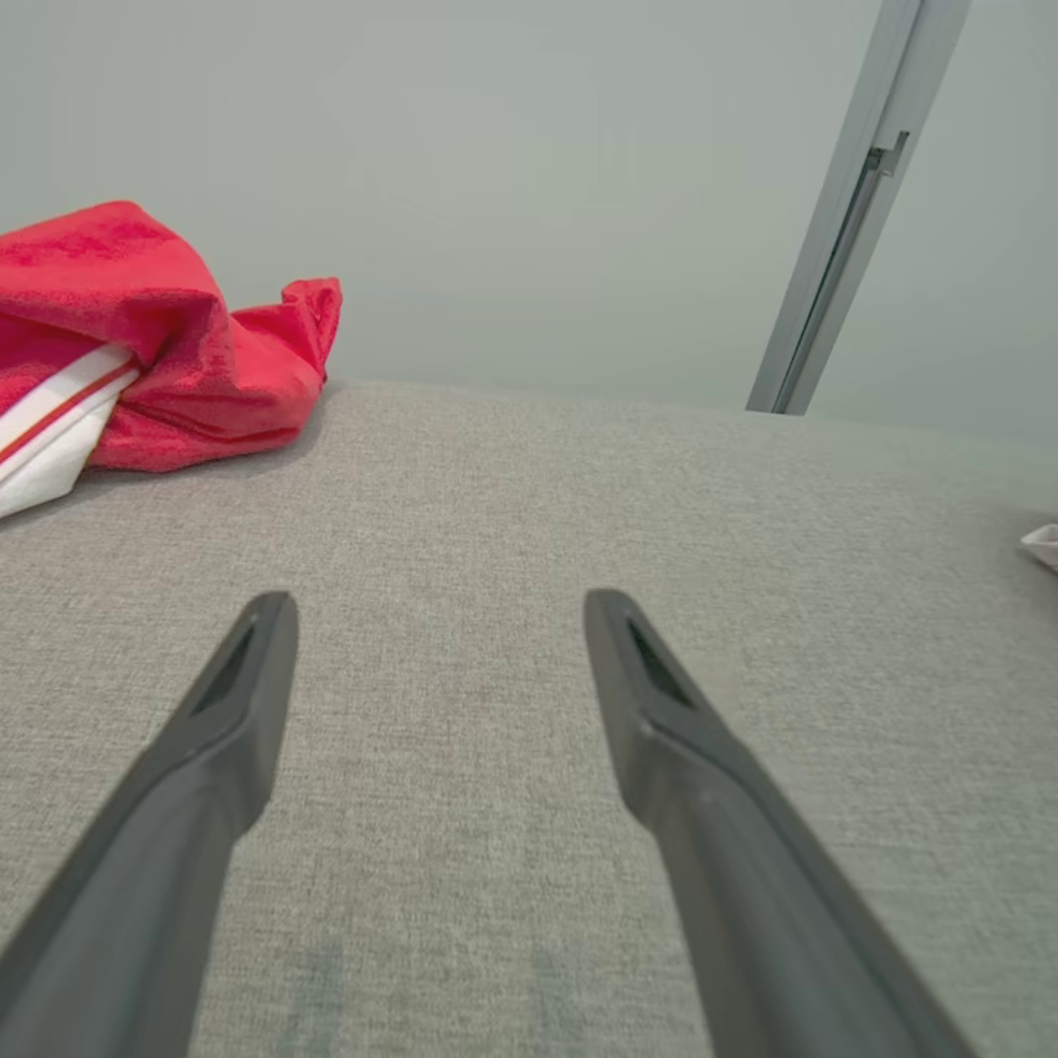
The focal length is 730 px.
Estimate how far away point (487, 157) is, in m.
0.590
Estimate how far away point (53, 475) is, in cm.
26.4
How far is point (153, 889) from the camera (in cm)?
6.2
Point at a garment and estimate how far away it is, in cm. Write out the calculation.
Pixel: (63, 357)
Edge pixels: (43, 222), (110, 466)
Apparent size = sqrt((110 - 43)^2 + (466 - 222)^2) = 253 px
Physical size: about 9.2 cm
Distance from the camera = focal length * physical size / apparent size = 730 * 9.2 / 253 = 26.5 cm
